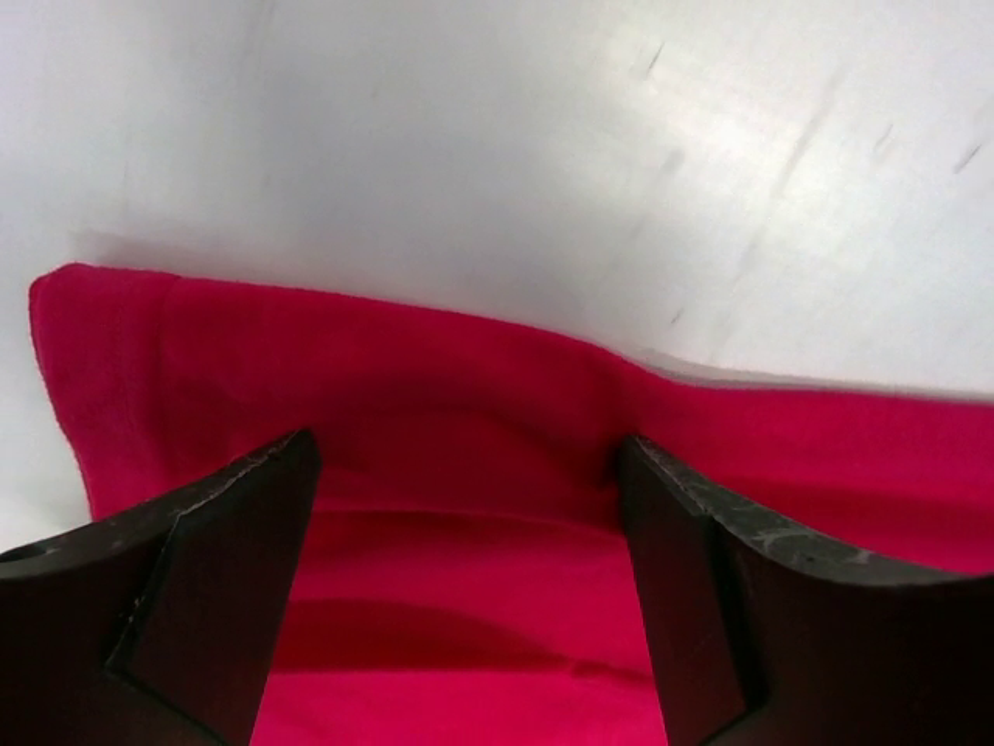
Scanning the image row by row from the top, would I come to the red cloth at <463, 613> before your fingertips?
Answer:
No.
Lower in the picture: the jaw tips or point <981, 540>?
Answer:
Point <981, 540>.
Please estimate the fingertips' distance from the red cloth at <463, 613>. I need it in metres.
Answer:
0.049 m.
